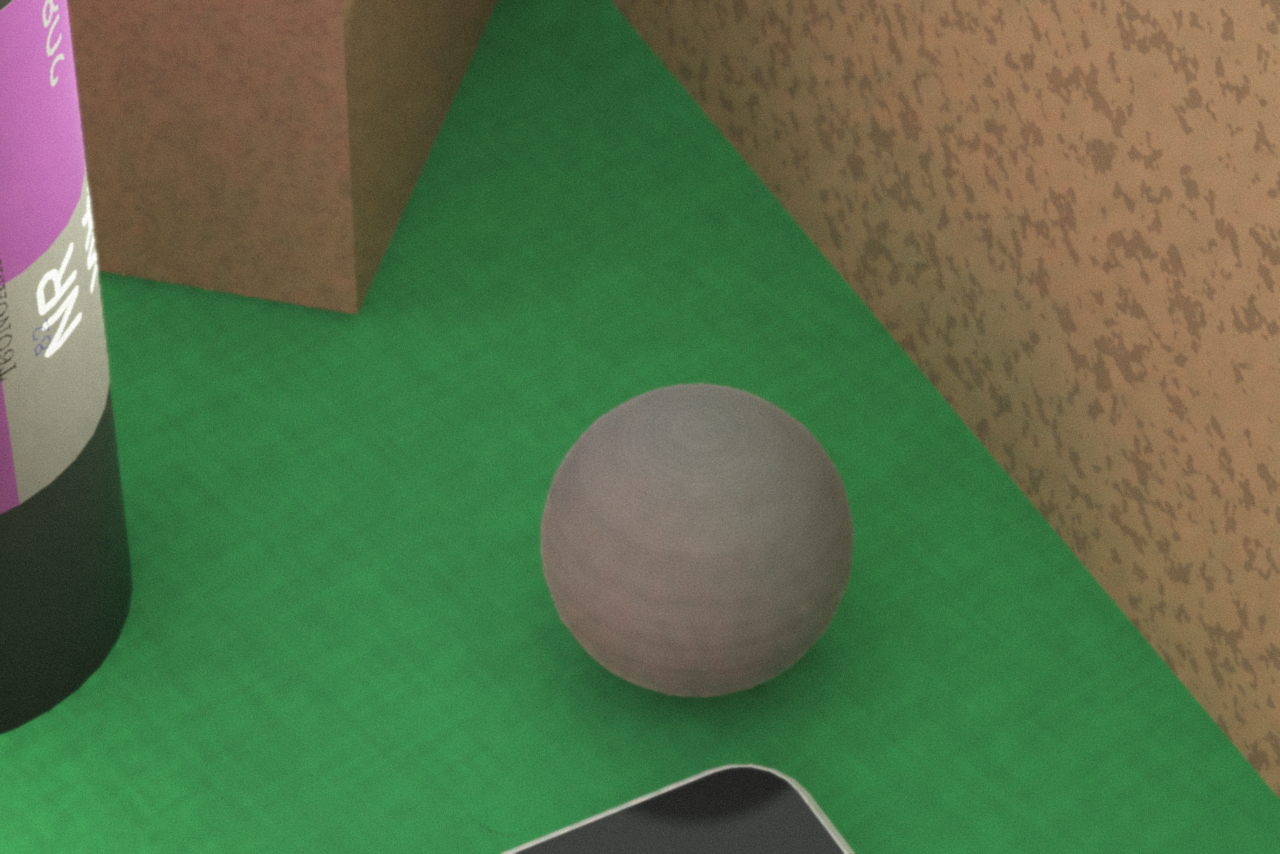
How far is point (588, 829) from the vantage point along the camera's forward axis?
0.466 m

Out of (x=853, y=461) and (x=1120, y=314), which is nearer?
(x=1120, y=314)

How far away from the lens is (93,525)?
48.1 centimetres

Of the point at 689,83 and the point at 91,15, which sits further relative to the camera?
the point at 689,83

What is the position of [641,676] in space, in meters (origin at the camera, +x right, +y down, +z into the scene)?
(0.000, 0.034, 0.478)

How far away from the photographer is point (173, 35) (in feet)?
1.711

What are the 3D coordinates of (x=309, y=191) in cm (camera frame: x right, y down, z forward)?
(-5.0, -3.6, 53.6)

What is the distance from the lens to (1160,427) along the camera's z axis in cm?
48.1

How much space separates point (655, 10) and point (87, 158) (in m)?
0.106

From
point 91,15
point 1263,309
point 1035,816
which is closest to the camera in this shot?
point 1263,309

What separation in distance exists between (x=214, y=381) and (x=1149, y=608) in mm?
146

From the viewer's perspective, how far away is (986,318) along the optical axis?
519mm

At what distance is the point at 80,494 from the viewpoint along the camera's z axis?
47.4cm

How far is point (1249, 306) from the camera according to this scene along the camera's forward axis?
45.0cm

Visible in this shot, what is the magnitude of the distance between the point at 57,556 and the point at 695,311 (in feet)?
0.401

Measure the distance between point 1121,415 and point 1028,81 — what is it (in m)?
0.048

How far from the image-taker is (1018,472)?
525 millimetres

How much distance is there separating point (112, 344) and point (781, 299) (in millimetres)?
104

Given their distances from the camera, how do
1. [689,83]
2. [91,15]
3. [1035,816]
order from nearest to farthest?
[1035,816], [91,15], [689,83]

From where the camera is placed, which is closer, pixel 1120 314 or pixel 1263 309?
pixel 1263 309

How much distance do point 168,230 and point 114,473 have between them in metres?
0.071

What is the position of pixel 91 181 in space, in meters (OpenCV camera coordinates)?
(-0.084, -0.038, 0.545)

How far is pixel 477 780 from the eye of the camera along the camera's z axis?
19.00 inches
